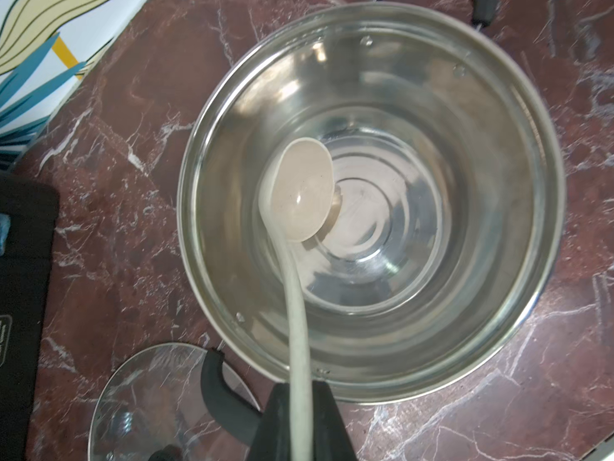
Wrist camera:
camera distance difference the spot at 107,48 vs the spot at 209,224 (millimetres) = 174
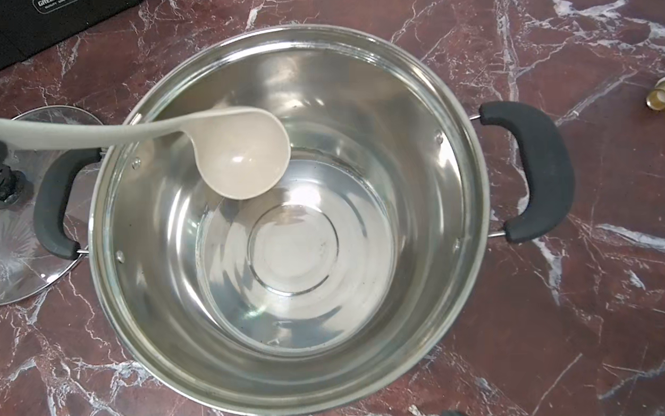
camera distance difference the spot at 254,319 vs the spot at 427,283 (millimetres) = 69
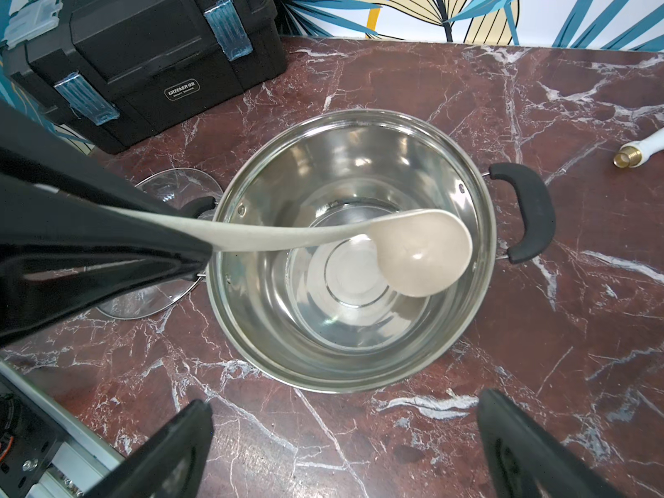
camera distance difference the spot at 264,52 vs the spot at 609,143 (millimetres) = 158
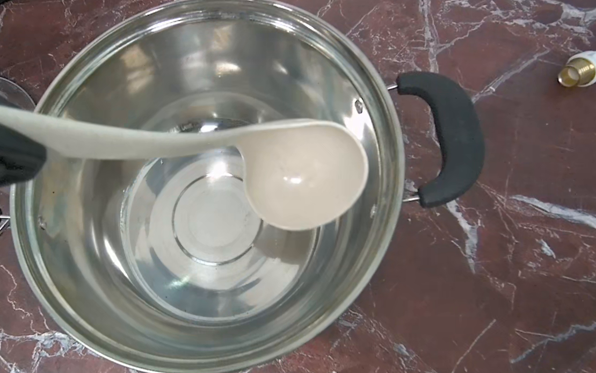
camera distance difference the spot at 372,2 vs the spot at 286,136 (millimetres) = 202
